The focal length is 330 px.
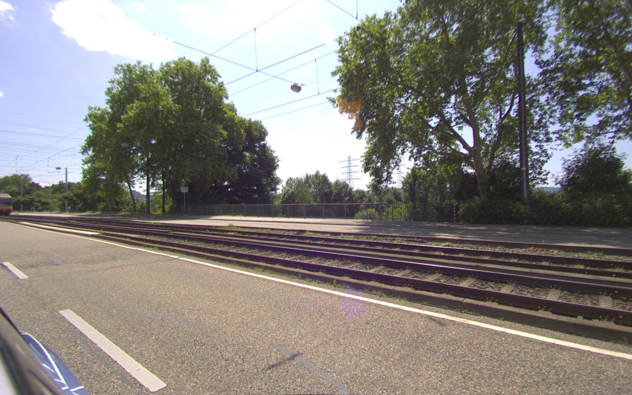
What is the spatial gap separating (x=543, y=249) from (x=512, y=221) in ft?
34.0

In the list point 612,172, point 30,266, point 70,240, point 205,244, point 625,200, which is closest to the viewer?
point 30,266

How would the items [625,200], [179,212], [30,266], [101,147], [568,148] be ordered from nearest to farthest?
[30,266] → [625,200] → [568,148] → [179,212] → [101,147]

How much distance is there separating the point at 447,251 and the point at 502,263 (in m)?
1.58

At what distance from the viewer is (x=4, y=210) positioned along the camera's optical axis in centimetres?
5733

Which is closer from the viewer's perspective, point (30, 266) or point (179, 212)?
point (30, 266)

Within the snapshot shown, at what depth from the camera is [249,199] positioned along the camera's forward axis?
54651 mm

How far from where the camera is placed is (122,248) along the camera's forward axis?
11.3m

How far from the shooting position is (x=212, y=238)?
15509 mm

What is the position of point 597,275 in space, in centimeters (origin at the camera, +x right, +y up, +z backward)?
(572, -152, -655)

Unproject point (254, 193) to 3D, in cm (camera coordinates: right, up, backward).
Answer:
(-898, 47, -5191)

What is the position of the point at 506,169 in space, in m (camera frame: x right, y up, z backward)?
(11.86, 1.60, -19.95)

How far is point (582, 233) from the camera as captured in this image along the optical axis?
13846 millimetres

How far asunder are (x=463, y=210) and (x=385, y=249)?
437 inches

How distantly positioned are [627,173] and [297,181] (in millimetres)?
64844

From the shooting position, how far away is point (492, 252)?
9.63m

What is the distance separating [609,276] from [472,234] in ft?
28.0

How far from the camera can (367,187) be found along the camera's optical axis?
28.0m

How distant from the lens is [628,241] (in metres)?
11.5

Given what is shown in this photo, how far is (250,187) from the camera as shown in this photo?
5062 cm

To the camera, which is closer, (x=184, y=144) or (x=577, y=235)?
(x=577, y=235)

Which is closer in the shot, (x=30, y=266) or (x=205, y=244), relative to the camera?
(x=30, y=266)

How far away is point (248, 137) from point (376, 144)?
29445mm
